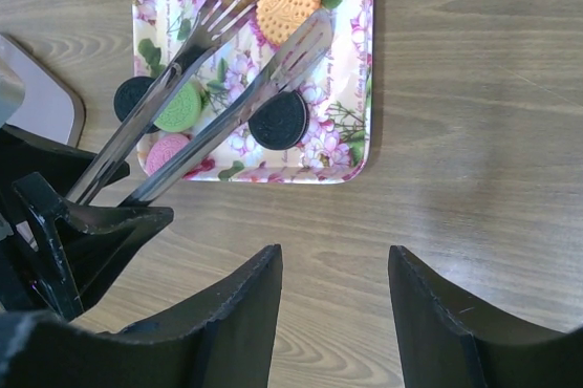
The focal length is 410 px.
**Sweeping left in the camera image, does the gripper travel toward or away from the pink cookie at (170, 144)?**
toward

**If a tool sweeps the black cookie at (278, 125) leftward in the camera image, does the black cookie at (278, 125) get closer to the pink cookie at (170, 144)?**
yes

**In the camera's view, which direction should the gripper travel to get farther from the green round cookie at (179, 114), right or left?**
right

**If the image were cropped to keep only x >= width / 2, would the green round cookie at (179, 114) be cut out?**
yes

